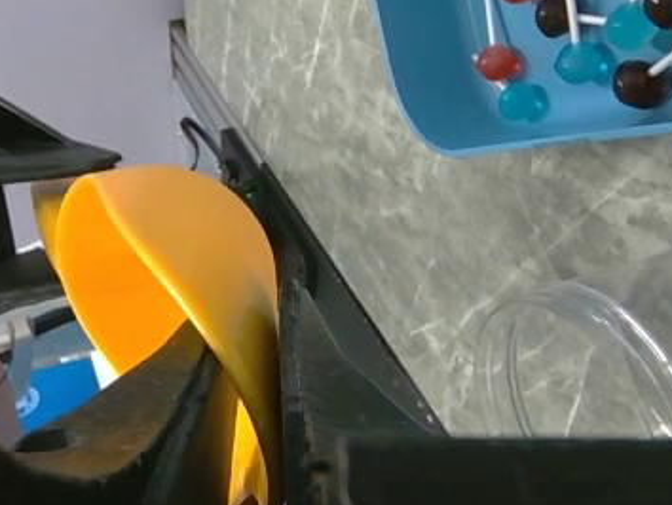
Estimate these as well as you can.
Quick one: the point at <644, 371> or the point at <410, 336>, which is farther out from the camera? The point at <410, 336>.
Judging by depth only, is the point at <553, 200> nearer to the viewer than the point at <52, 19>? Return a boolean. True
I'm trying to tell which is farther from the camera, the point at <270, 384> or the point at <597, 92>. The point at <597, 92>.
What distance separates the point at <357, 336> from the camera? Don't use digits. Fifty-three centimetres.
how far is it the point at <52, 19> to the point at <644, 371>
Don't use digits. Sixty-nine centimetres.
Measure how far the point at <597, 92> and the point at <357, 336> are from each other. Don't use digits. Thirty-one centimetres.
